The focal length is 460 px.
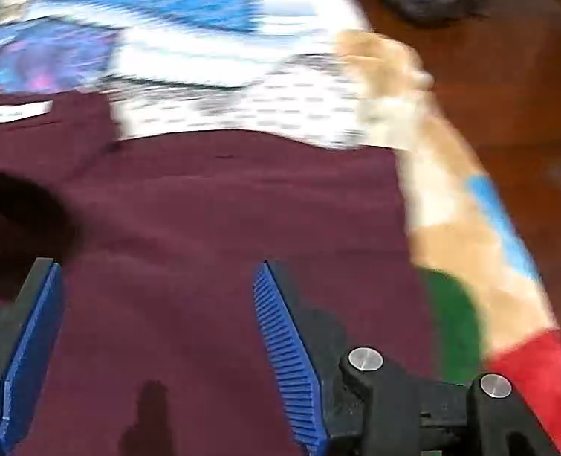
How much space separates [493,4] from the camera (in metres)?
1.576

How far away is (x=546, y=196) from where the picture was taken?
107.6 cm

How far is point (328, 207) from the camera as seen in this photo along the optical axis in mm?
260

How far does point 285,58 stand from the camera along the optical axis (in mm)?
435

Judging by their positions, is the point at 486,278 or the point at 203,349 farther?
the point at 486,278

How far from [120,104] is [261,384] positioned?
11.77 inches

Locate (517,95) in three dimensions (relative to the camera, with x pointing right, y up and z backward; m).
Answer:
(0.780, 0.371, -1.281)

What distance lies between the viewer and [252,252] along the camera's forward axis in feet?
0.776

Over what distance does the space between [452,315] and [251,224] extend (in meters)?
0.130

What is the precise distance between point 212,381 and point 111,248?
3.64 inches

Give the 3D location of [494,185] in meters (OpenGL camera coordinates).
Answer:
(0.552, 0.084, -1.076)

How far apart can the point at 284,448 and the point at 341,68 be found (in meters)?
0.300

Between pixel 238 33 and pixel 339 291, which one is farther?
pixel 238 33

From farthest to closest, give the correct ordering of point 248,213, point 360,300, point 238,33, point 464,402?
point 238,33 > point 248,213 > point 360,300 > point 464,402

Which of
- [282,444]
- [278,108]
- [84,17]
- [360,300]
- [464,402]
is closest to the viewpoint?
[464,402]

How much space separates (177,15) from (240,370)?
42.7 cm

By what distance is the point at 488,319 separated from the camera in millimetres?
262

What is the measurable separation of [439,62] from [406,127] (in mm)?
1115

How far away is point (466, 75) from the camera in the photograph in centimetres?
129.3

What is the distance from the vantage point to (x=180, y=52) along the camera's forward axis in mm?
434

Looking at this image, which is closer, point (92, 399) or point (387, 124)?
point (92, 399)

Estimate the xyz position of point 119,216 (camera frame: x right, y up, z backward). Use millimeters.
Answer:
(-90, 6, -246)

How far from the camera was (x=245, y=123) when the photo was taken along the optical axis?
1.103 ft
